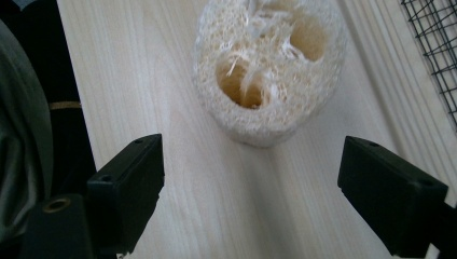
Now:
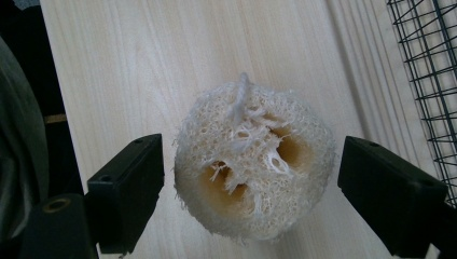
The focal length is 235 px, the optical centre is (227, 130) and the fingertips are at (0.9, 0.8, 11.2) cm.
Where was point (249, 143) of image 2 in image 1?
[264, 28]
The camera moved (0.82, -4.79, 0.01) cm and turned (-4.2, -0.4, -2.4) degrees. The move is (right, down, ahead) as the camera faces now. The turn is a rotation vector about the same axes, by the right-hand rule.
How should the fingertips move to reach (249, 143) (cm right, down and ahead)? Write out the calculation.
Match in image 1: (264, 28)
Lens distortion: small
Without the rotation = (264, 28) rotated by (4.2, 0.4, 2.4) degrees = (272, 8)
Shift in y = 8 - 143 = -135 px
Pixels from centre = 8 - 130 = -122 px
Depth = (focal length * move down - pixels from centre * move ahead) / shift = (235 * (-4.79) - (-122) * 0.01) / (-135) = (-1125.65 - (-1.22)) / (-135) = -1124.43 / (-135) = 8.3 cm
Right of the camera = (x - centre x) * depth / focal length = (249 - 227) * 8.3 / 235 = 0.8 cm
Down from the camera = (y - centre y) * depth / focal length = (143 - 130) * 8.3 / 235 = 0.5 cm
Offset = (right, down, depth) - fingertips = (0.8, 0.5, 8.3) - (0.9, 0.8, 11.2) = (-0.1, -0.3, -2.9) cm
Between the fingers? maybe
